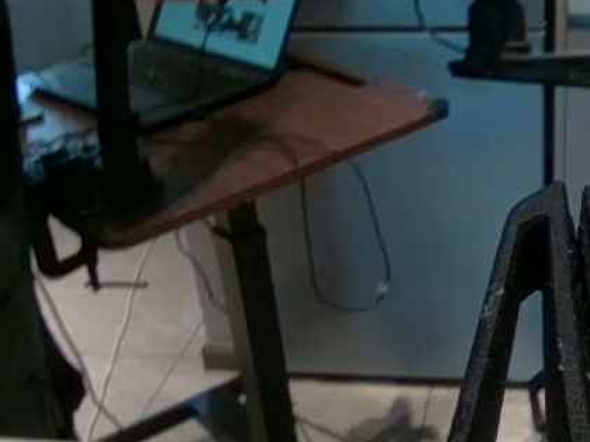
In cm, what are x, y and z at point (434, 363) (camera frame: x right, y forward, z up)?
(30.7, 198.0, -31.4)

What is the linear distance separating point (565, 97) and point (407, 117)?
575 mm

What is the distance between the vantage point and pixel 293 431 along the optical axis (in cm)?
163.6

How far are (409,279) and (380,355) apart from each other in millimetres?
214

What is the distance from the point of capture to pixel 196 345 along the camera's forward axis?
2.181 m

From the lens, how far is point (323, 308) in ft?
6.486

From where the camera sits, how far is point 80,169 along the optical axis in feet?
3.341

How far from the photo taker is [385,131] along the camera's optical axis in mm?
1178

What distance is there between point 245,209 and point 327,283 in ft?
1.893

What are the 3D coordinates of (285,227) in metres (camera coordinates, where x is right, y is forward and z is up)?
(-0.010, 1.893, -0.015)

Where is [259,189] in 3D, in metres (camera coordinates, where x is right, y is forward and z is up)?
(-0.033, 1.076, 0.034)

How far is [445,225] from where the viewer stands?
1.810m

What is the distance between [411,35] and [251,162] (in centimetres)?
58.6

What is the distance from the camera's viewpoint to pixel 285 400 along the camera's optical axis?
160.8 cm

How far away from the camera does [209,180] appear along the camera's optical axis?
108.1 centimetres

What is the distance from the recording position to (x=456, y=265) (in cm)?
184.8
